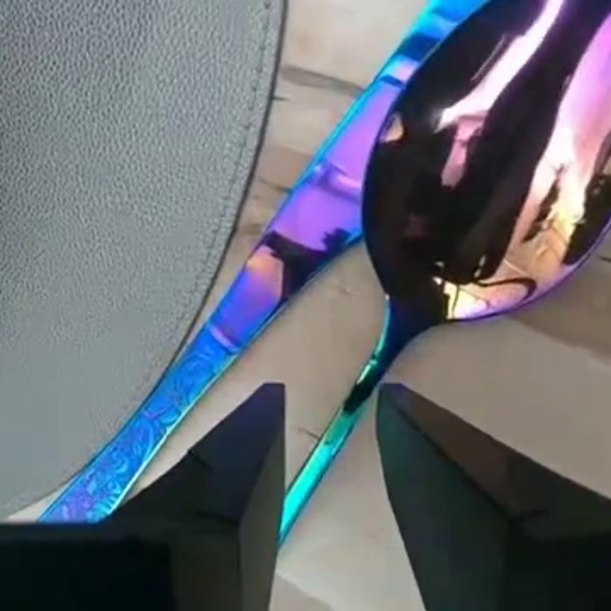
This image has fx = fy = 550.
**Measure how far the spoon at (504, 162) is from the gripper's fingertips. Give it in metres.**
0.054 metres

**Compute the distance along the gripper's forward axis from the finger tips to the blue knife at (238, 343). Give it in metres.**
0.027 metres

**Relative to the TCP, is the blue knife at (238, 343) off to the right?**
No

